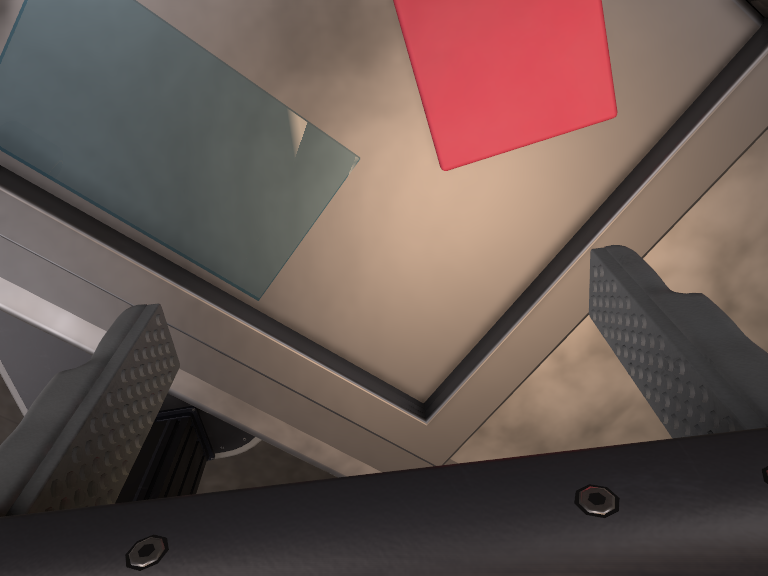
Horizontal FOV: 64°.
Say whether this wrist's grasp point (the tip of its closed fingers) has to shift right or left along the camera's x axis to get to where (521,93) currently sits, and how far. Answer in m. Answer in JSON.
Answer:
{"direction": "right", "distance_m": 0.074}

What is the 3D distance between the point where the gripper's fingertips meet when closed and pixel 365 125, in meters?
0.202

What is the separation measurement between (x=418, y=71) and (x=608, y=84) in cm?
10.1

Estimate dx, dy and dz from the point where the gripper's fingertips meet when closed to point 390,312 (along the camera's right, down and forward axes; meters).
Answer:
(0.006, 0.010, 0.232)

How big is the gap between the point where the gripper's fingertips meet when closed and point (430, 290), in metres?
0.227

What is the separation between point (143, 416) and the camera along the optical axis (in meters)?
0.141

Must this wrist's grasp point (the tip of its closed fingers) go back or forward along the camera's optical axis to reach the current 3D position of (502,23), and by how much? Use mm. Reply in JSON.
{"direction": "forward", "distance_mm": 148}

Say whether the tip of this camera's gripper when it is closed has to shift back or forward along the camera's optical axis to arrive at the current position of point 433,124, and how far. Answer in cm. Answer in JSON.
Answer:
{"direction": "forward", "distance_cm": 17.0}

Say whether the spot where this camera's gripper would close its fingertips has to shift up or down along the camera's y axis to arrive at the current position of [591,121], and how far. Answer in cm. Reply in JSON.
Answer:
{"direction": "up", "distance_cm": 9.6}

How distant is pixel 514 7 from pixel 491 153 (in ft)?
0.242

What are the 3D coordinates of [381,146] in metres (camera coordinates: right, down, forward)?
(-0.001, -0.079, 0.347)

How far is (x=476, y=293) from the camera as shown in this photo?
1.283 feet

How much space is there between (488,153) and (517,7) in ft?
0.243

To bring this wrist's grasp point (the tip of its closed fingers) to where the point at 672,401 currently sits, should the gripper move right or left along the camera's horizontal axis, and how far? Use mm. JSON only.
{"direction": "right", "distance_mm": 56}

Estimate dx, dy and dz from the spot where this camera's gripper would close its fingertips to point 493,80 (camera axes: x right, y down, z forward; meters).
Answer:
(0.059, -0.114, 0.161)

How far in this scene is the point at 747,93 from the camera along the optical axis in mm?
321

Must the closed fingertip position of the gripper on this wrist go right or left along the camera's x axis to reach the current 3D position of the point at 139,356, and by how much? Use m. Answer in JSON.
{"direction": "left", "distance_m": 0.055}

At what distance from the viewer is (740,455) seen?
0.234 feet

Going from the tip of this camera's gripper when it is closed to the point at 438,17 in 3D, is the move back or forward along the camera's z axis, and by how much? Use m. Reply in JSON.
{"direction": "forward", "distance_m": 0.146}

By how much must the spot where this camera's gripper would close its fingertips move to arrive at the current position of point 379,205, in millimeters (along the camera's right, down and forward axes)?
(-1, -54, 199)
